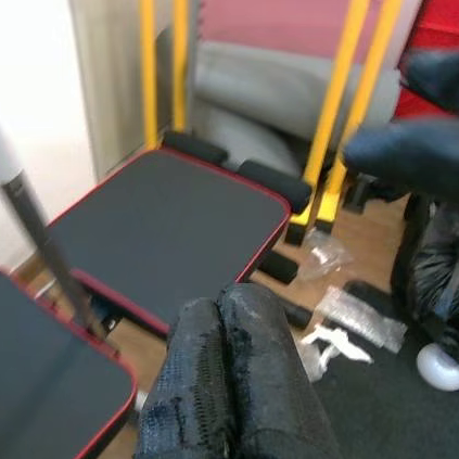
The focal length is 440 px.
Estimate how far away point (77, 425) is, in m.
0.459
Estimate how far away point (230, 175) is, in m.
0.739
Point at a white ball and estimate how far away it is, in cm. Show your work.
Location: (438, 369)
Opposite edges: (429, 384), (451, 358)
Span in pixels = sqrt((451 - 429)**2 + (384 - 358)**2) = 34 px
Actual span ~ 7.5 cm
Distance = focal length * actual span / span in pixels = 440 * 7.5 / 34 = 97.1 cm
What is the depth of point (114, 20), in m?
1.088
